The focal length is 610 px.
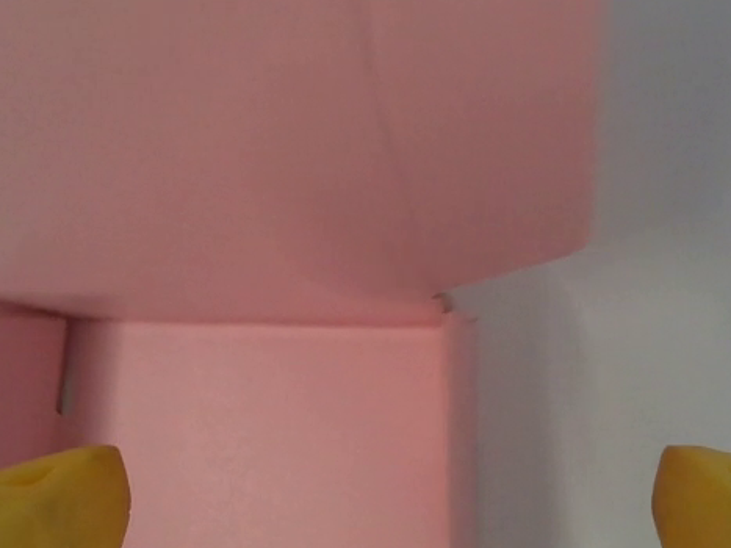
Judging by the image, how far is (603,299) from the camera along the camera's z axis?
176mm

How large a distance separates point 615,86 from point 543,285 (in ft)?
0.21

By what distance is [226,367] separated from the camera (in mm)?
209

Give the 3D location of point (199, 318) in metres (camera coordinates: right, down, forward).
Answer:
(-0.055, 0.015, 0.208)

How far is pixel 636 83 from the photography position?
18.0cm

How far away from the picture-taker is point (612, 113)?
7.14 inches

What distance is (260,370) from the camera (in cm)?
20.5

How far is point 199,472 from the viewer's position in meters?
0.21

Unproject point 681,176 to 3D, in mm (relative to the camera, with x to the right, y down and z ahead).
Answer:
(93, -29, 173)

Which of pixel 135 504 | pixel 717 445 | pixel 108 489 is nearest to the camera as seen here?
pixel 108 489

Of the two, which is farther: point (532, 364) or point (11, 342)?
point (11, 342)

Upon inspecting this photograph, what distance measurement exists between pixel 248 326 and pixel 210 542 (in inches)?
2.74

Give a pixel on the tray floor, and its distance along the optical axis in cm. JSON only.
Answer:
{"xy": [265, 459], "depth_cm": 20.1}

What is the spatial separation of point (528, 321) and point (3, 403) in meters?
0.18

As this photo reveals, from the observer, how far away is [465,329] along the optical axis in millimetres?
187

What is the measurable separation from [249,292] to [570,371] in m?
0.10

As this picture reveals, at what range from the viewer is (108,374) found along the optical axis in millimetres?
221

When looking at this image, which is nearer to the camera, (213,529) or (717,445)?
(717,445)
